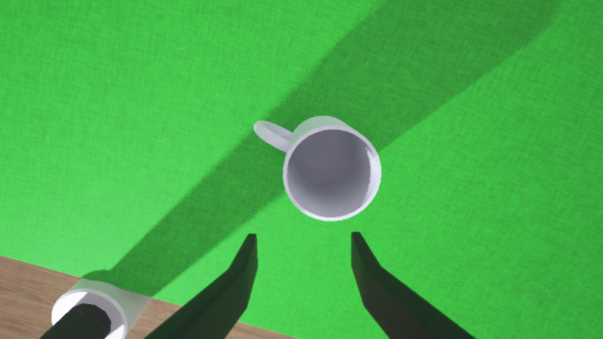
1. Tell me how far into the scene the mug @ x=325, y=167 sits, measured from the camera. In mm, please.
377
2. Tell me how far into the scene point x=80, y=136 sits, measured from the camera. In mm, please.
372
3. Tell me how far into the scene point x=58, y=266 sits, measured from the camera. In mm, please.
407
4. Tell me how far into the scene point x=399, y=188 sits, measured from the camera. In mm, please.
388
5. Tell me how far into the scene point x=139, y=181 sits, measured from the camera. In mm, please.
384
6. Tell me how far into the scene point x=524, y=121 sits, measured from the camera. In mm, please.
371
